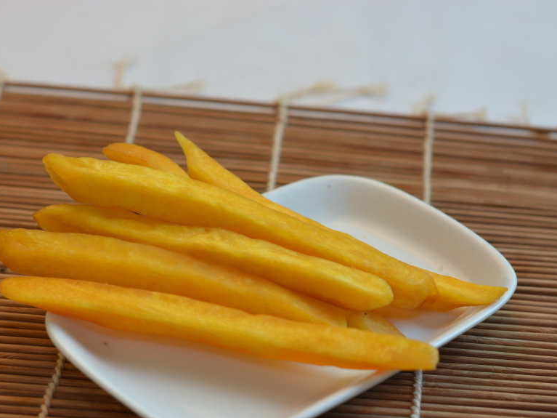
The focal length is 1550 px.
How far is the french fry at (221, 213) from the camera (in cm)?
46.8
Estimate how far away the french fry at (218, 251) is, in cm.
45.1
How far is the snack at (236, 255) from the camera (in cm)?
45.1
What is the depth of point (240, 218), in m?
0.461
